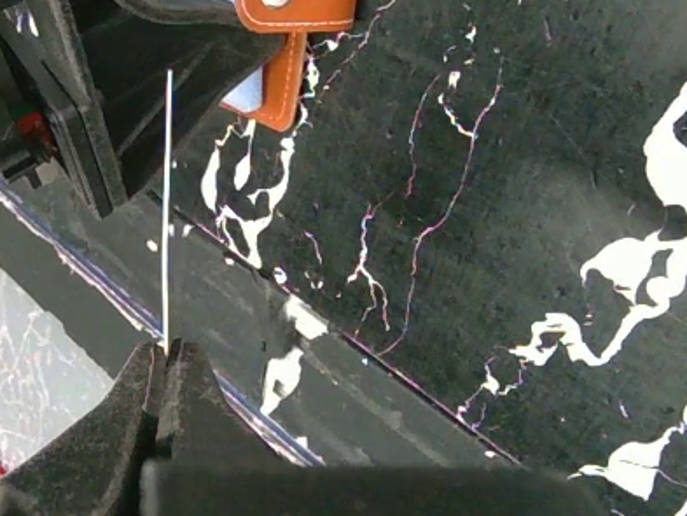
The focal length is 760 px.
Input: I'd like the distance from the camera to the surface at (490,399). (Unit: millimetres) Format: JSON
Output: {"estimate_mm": 257}
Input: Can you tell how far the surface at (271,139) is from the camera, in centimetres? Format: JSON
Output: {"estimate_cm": 27.9}
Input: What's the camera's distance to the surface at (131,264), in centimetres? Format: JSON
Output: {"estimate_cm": 36.2}
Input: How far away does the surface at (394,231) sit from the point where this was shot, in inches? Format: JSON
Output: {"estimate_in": 10.2}
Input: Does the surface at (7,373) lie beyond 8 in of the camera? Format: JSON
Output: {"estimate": true}
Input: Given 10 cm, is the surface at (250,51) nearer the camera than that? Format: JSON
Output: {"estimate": false}
